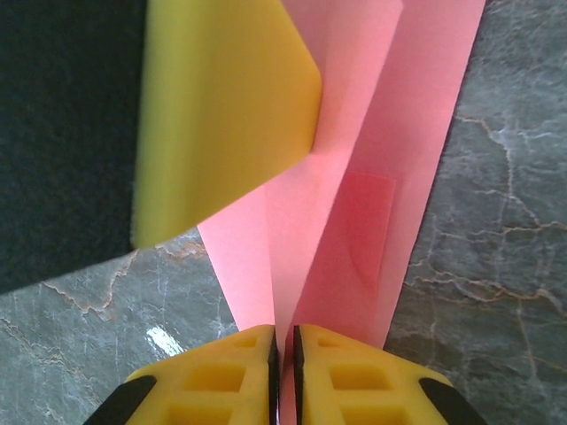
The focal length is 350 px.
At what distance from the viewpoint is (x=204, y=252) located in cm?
11.7

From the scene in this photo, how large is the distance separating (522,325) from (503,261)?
0.044 ft

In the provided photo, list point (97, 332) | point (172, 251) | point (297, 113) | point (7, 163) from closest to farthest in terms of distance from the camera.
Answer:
1. point (7, 163)
2. point (297, 113)
3. point (172, 251)
4. point (97, 332)

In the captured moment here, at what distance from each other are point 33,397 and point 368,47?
22.8cm

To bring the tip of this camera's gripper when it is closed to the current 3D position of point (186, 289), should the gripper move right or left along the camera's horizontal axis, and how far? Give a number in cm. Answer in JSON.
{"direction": "left", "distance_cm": 3.6}

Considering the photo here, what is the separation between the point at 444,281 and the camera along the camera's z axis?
0.078 metres

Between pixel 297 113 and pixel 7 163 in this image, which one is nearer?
pixel 7 163

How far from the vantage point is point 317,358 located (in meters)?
0.070

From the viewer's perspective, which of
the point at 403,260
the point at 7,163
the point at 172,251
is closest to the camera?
the point at 7,163

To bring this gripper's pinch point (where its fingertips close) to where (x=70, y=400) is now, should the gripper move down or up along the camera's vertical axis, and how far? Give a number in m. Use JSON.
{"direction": "down", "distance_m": 0.055}

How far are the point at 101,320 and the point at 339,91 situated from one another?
0.136 meters

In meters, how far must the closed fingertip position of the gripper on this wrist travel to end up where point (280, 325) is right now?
0.006

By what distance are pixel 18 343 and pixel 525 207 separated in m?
0.243

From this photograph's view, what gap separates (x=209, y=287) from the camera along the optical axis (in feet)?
0.379

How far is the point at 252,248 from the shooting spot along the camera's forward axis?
10.5cm

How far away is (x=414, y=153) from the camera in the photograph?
0.261 ft

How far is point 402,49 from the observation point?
0.260 feet

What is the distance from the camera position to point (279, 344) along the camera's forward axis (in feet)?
0.293

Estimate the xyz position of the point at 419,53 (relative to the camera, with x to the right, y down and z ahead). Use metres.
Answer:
(0.030, -0.035, 0.078)

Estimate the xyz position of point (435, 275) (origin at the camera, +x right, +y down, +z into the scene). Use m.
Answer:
(0.034, 0.015, 0.079)

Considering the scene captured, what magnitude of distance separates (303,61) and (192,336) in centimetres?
9.9

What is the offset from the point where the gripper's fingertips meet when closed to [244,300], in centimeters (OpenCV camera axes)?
(-1.3, -0.7, 1.4)

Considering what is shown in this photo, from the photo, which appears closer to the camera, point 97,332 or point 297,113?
point 297,113

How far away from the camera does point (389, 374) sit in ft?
0.214

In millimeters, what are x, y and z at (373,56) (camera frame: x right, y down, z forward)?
(21, -37, 82)

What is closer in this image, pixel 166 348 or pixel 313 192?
pixel 313 192

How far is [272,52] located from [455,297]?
6.5 centimetres
